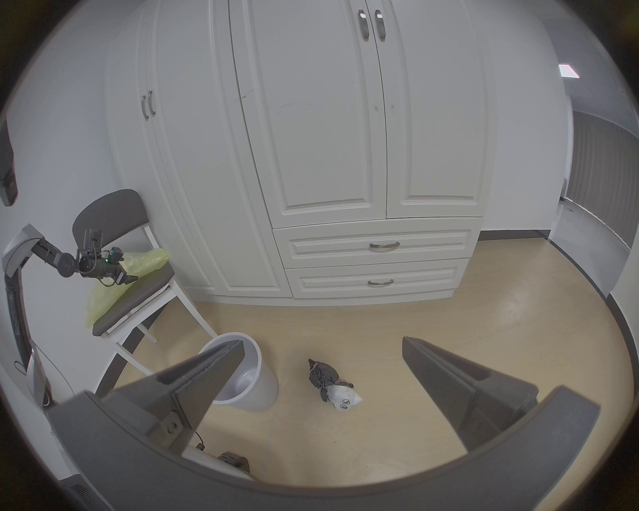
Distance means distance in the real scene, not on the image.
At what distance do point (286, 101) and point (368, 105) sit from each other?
8.85 inches

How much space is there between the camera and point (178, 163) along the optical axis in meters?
0.47

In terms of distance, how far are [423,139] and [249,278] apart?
0.86m

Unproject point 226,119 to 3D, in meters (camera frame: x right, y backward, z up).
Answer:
(-0.280, -0.396, 0.414)

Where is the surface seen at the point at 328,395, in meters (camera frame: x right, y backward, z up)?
(0.032, -0.457, -0.449)

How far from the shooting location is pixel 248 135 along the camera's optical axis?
0.43m

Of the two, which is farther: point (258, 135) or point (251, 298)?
point (251, 298)

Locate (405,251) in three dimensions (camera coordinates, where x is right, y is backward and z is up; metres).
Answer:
(0.325, -0.602, 0.016)

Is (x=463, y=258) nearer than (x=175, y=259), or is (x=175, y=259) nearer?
(x=463, y=258)

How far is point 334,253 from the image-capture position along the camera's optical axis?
0.64m

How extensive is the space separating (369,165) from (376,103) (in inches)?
6.94

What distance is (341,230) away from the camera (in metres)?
0.58

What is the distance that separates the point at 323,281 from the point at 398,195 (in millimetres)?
445

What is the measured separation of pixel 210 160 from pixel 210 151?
3.3cm

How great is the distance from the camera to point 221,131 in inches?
16.39

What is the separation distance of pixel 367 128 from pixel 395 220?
29.9 centimetres

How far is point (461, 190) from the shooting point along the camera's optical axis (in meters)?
0.45

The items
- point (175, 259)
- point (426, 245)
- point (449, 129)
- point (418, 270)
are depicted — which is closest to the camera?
point (449, 129)

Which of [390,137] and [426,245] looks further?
[426,245]

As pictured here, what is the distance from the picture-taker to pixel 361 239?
1.938 ft

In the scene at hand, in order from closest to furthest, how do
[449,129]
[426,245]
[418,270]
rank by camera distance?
[449,129]
[426,245]
[418,270]

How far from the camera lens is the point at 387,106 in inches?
13.81

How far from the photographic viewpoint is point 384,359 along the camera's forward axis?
1.885 feet
